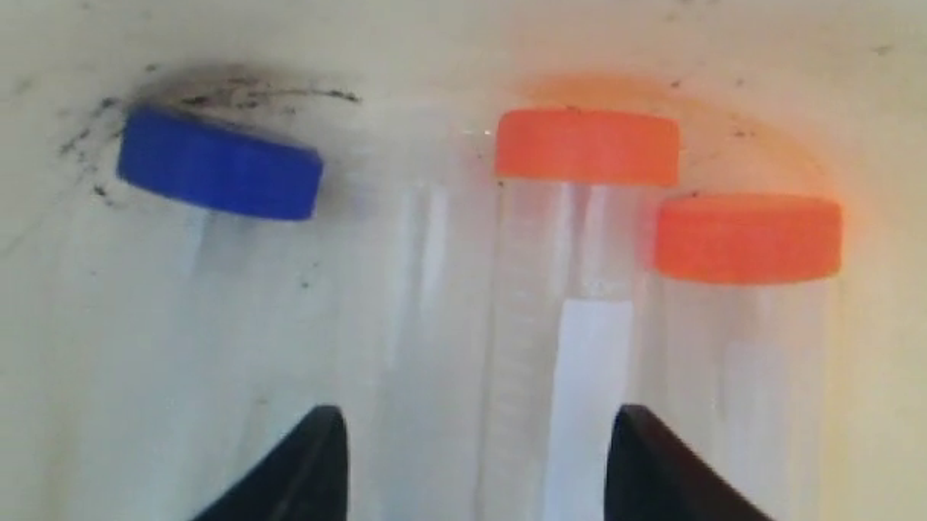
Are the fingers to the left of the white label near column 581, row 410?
yes
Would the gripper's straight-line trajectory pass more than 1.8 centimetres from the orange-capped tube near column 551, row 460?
yes
